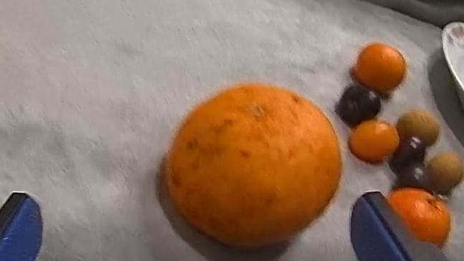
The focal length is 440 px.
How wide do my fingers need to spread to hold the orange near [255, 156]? 6.6 cm
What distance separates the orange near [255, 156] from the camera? 15.7 cm
